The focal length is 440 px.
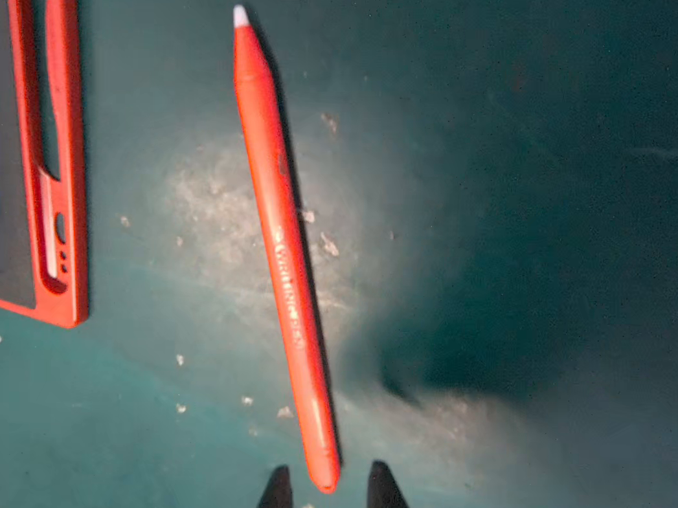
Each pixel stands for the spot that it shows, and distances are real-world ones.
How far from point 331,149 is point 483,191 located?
0.110ft

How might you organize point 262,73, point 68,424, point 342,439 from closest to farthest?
1. point 262,73
2. point 342,439
3. point 68,424

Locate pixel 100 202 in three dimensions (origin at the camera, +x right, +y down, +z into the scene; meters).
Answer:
(-0.066, -0.013, 0.117)

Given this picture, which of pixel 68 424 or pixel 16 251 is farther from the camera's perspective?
pixel 68 424

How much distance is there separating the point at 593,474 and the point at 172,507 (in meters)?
0.13

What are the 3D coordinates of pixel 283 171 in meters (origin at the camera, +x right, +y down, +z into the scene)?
(-0.013, -0.018, 0.099)

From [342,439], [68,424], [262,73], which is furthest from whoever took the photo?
[68,424]

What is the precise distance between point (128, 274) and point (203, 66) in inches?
2.29

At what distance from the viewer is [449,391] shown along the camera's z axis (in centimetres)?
10.8

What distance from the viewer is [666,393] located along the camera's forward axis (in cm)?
9.6

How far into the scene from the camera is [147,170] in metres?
0.11

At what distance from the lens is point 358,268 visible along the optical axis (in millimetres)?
104

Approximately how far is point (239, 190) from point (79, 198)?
48 mm

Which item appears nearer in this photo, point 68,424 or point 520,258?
point 520,258

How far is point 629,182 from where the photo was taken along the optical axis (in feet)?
0.28

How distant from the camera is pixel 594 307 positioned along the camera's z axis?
9.4cm

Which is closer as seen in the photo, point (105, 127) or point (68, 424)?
point (105, 127)

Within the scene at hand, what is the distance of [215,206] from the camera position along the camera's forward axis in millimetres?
108

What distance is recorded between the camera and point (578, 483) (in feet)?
0.35

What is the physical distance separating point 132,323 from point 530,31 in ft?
0.40

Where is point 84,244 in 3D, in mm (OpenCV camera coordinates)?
(-73, -3, 121)

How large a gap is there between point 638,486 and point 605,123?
0.08 m

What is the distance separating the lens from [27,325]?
13.8 centimetres
